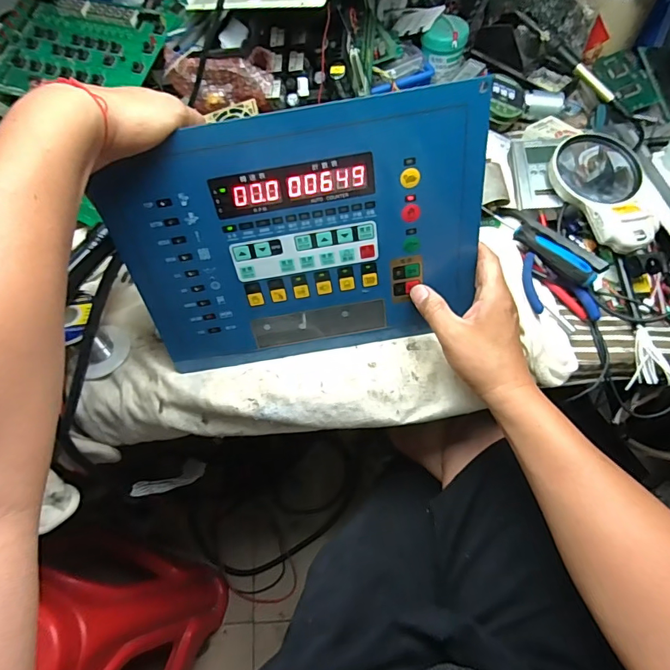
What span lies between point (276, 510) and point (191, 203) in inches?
32.67

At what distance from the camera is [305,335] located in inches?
17.34

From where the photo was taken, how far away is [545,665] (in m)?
0.38

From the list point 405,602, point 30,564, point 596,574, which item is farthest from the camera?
point 405,602

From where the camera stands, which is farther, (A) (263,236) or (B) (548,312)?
(B) (548,312)

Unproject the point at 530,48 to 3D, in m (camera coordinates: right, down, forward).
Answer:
(0.264, -0.386, 0.589)

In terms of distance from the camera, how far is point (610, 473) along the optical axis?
322mm

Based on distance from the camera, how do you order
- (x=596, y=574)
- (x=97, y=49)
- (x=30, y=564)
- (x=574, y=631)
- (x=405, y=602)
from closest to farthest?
(x=30, y=564), (x=596, y=574), (x=574, y=631), (x=405, y=602), (x=97, y=49)

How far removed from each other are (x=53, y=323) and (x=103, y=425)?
0.29m

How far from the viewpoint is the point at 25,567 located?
0.17 m

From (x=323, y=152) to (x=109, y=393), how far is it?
31.9 cm

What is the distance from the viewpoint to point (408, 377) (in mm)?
439

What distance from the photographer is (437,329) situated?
0.38 m

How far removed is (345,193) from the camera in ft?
1.16

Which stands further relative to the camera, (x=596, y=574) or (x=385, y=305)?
(x=385, y=305)

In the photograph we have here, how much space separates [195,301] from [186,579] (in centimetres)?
70.0

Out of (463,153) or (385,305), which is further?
(385,305)

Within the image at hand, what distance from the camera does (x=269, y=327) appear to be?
0.43m

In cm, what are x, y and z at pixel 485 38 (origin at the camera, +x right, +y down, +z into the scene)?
(21.2, -41.9, 61.7)

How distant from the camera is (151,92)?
0.979 ft

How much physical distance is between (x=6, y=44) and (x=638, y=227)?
74.2 centimetres

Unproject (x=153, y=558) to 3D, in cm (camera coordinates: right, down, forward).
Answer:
(-34.5, 42.3, 82.9)

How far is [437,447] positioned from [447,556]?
121mm
